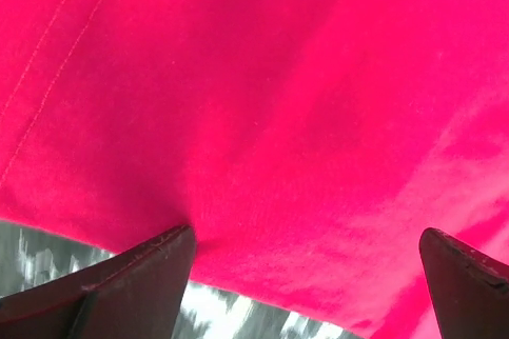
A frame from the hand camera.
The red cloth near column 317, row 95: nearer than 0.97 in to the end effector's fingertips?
No.
